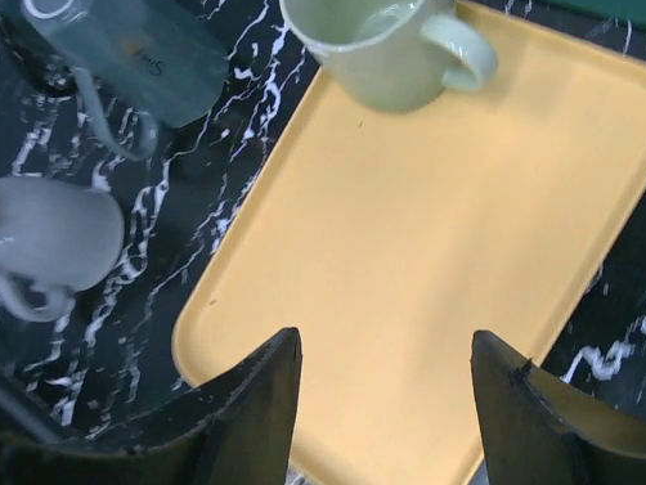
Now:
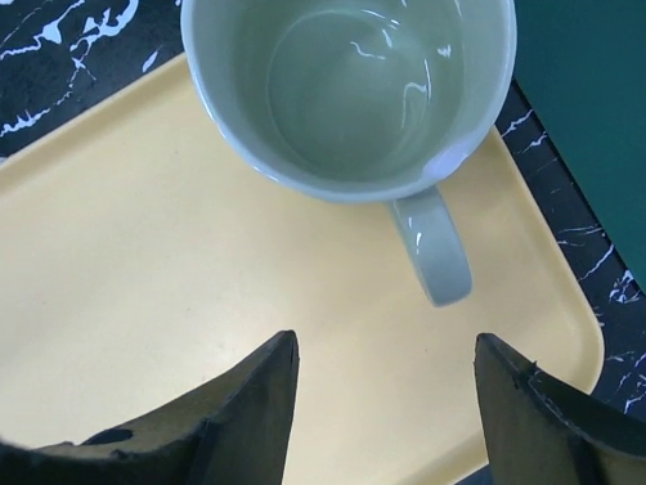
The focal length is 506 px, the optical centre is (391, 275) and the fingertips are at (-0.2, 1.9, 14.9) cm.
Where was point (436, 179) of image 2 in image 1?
out of view
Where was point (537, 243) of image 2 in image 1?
[571, 55]
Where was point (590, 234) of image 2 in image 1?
[607, 32]
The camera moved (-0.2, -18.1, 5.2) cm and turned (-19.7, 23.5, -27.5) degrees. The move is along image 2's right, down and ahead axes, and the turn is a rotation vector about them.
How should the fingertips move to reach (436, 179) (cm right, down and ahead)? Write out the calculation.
Same point in image 1: out of view, so can't triangulate
Depth ≈ 14.0 cm
Right of the camera = (x − centre x) × depth ÷ focal length = (436 − 391) × 14.0 ÷ 506 = 1.2 cm
Down from the camera = (y − centre y) × depth ÷ focal length = (179 − 275) × 14.0 ÷ 506 = -2.7 cm
Offset = (right, down, depth) − fingertips = (1.2, -2.7, 14.0) − (-0.2, 1.9, 14.9) = (1.4, -4.6, -0.9) cm
Between the fingers? no
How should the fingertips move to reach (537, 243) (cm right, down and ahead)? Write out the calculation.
Same point in image 1: (571, 55)
Lens distortion: small
With the camera's turn undone = (571, 55) rotated by (19.7, -23.5, 27.5) degrees = (506, -73)
Disparity in y = -73 − 243 = -316 px
Pixels from centre = -73 − 275 = -348 px
Depth = (focal length × move down − pixels from centre × move ahead) ÷ disparity = (506 × (-18.1) − (-348) × 5.2) ÷ (-316) = (-9158.6 − (-1809.6)) ÷ (-316) = -7349 ÷ (-316) = 23.3 cm
Right of the camera = (x − centre x) × depth ÷ focal length = (537 − 391) × 23.3 ÷ 506 = 6.7 cm
Down from the camera = (y − centre y) × depth ÷ focal length = (243 − 275) × 23.3 ÷ 506 = -1.5 cm
Offset = (right, down, depth) − fingertips = (6.7, -1.5, 23.3) − (-0.2, 1.9, 14.9) = (6.9, -3.4, 8.4) cm
Between the fingers? no
